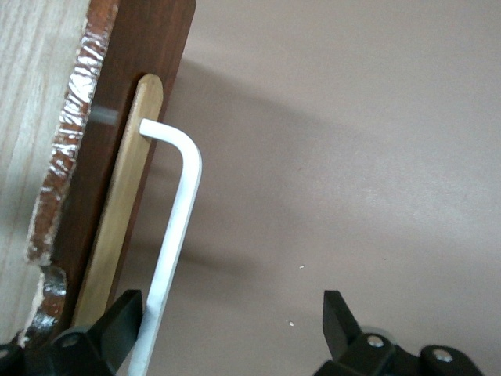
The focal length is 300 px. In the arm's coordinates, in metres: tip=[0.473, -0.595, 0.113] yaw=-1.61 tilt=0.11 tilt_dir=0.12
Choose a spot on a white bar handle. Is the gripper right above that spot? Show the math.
White bar handle: at (150, 128)
Going straight down, the gripper lands at: (244, 260)
Error right in the picture ≈ -0.033 m
Error up in the picture ≈ 0.091 m
Picture right, in the arm's axes = (cos(yaw), sin(yaw)) = (cos(-1.61), sin(-1.61)) = (-0.039, -0.999)
Picture up, in the arm's axes = (-sin(yaw), cos(yaw)) = (0.999, -0.039)
Move = error right × picture right + error up × picture up = -0.033 × (-0.039, -0.999) + 0.091 × (0.999, -0.039) = (0.092, 0.029) m
Target = tip + move = (0.473, -0.595) + (0.092, 0.029) = (0.565, -0.566) m
Length of the move = √(0.092² + 0.029²) = 0.096 m
Lined up (within 0.02 m)? 0.096 ≥ 0.02, so no
